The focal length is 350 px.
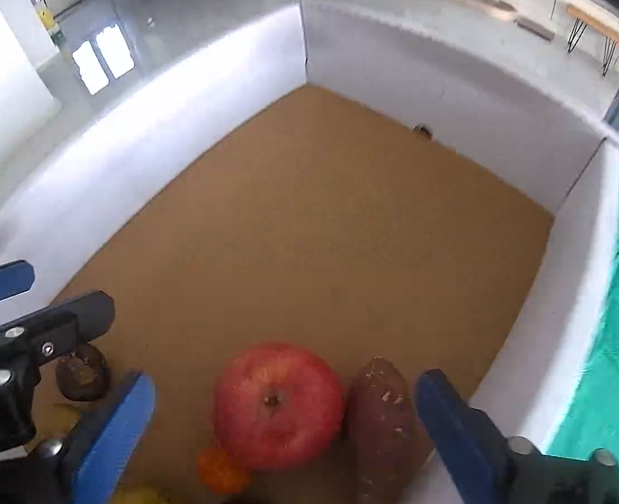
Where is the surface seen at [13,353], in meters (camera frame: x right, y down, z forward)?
(-0.083, 0.027, 0.067)

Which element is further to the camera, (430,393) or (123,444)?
(430,393)

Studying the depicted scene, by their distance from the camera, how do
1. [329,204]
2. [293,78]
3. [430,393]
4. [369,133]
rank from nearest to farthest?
[430,393]
[329,204]
[369,133]
[293,78]

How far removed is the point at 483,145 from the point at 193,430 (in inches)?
11.79

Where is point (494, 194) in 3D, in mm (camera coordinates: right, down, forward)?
(151, -49, 249)

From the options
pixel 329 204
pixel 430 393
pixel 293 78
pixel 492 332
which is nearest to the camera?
pixel 430 393

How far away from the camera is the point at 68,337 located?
8.3cm

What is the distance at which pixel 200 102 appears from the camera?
25.1cm

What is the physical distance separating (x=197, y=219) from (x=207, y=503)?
0.652 ft

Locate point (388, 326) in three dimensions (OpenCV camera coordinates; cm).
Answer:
(4.9, 4.5, 20.4)

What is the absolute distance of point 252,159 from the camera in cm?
27.8

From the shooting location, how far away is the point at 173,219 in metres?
0.254

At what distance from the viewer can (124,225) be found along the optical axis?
25.4 centimetres

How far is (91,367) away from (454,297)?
23.8 centimetres

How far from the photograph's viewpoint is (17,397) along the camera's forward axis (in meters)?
0.055

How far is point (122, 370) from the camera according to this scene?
19.6 cm

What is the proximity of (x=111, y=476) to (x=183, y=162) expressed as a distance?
9.93 inches

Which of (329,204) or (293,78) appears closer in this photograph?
(329,204)

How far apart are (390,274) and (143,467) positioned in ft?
0.663

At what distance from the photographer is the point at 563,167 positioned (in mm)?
206

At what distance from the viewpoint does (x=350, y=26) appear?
25.5cm

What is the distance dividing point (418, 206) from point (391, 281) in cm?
6.6
